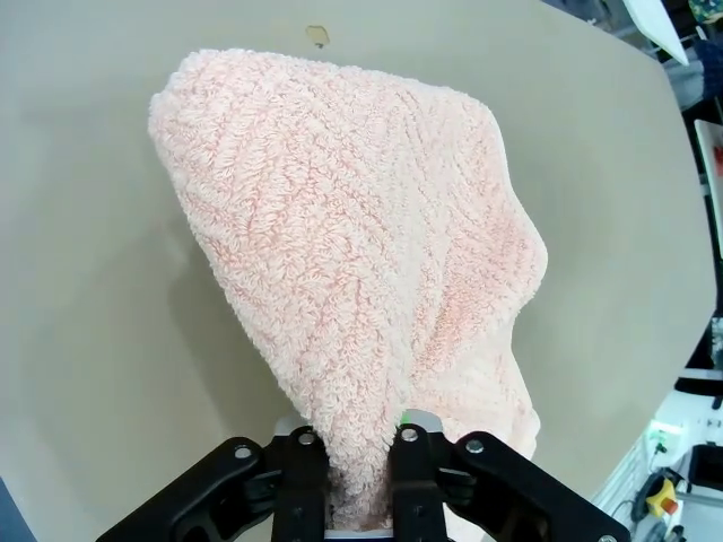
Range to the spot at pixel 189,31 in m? approximately 0.201 m
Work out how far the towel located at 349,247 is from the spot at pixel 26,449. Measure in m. approximately 0.198 m
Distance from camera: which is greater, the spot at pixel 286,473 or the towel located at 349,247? the towel located at 349,247
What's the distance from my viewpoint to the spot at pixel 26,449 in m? approximately 0.147 m
